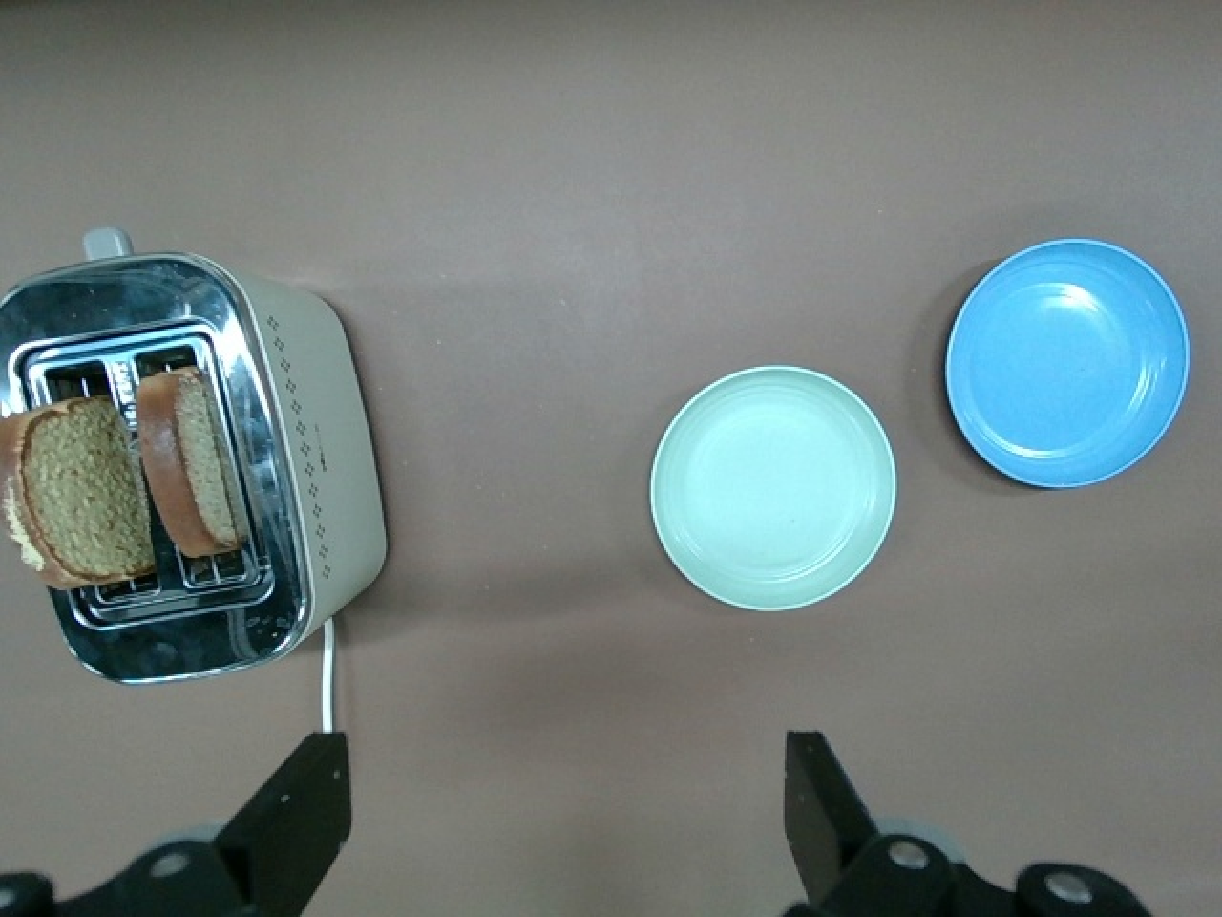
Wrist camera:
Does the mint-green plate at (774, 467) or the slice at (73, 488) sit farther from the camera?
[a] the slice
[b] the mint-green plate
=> [b]
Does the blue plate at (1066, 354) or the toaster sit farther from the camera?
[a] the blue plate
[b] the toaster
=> [a]
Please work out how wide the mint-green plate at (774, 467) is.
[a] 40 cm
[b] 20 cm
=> [b]
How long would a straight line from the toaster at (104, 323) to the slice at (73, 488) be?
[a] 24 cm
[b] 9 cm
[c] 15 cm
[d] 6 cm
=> [b]
